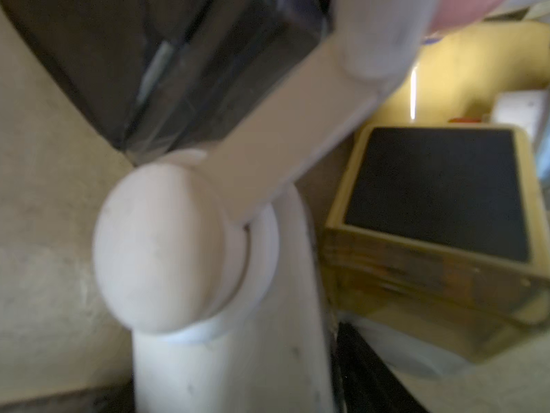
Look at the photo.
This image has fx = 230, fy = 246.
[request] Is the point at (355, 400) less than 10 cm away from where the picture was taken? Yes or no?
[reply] yes
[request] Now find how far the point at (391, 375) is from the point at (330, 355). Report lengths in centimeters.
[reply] 1.9 cm
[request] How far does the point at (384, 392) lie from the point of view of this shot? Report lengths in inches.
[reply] 2.5 in
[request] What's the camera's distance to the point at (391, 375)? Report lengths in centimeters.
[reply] 6.8 cm
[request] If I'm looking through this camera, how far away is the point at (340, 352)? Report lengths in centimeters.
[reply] 8.4 cm
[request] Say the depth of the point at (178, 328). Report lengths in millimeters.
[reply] 40 mm
